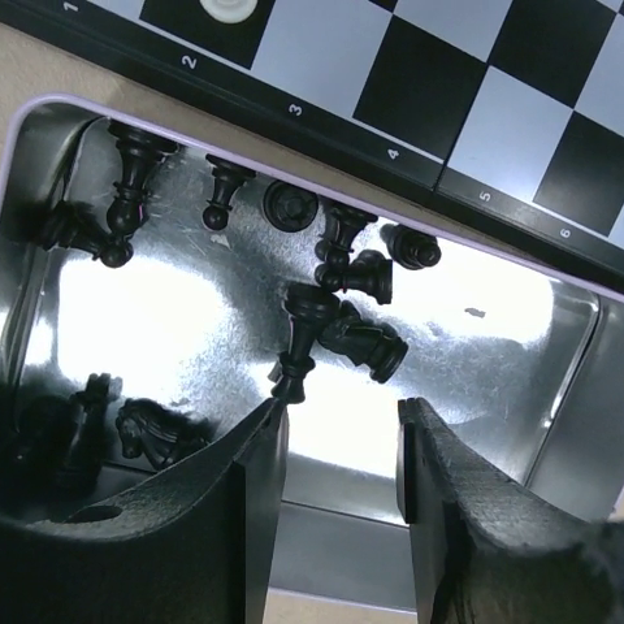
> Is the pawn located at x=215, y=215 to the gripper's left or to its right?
left
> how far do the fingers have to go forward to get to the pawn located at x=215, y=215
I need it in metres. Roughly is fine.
0.06 m
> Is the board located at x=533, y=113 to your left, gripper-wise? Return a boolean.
false
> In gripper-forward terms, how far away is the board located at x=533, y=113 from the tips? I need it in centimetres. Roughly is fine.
8 cm
